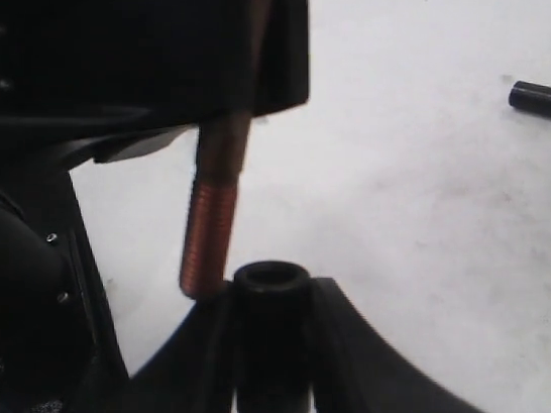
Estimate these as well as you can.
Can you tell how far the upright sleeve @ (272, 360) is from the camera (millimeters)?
About 110 mm.
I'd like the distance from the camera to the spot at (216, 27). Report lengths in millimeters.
About 79 mm.
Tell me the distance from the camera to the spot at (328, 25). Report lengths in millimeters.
About 501 mm.
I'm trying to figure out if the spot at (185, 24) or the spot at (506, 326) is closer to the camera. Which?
The spot at (185, 24).
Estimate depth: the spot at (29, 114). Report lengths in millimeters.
About 110 mm.
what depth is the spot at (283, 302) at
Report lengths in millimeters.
About 107 mm.
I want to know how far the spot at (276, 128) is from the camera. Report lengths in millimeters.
About 423 mm.
